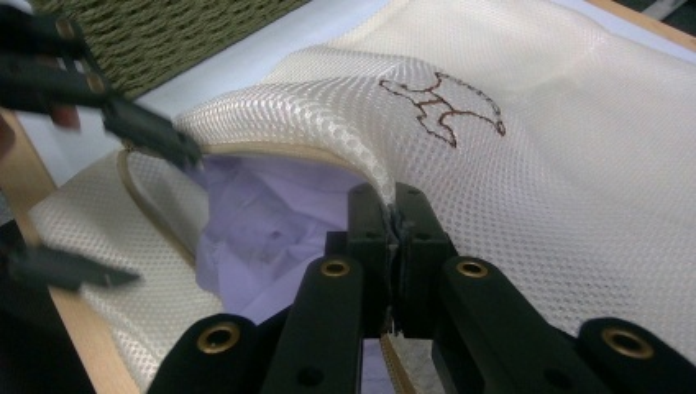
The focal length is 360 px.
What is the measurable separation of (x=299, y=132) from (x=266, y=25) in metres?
0.283

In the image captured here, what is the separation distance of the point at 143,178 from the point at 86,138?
0.346 feet

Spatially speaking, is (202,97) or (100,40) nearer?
(100,40)

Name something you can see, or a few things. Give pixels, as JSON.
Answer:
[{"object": "small dark emblem", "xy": [444, 102]}]

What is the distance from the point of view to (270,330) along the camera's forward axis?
63mm

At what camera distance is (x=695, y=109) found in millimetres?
284

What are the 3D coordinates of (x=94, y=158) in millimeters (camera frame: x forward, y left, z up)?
(291, 208, 31)

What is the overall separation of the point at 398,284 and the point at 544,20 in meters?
0.366

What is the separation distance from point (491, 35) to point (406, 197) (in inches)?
12.00

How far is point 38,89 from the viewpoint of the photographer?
0.137 meters

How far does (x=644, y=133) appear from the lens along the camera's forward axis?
275 mm

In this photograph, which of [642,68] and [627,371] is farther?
[642,68]

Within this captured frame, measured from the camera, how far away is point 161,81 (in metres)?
0.324

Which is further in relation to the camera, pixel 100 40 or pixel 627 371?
pixel 100 40

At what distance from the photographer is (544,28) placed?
13.20 inches

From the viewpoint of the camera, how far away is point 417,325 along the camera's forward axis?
80 mm

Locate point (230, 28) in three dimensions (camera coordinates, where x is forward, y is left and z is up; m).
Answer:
(0.337, 0.111, 0.159)

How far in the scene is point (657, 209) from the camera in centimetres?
24.5
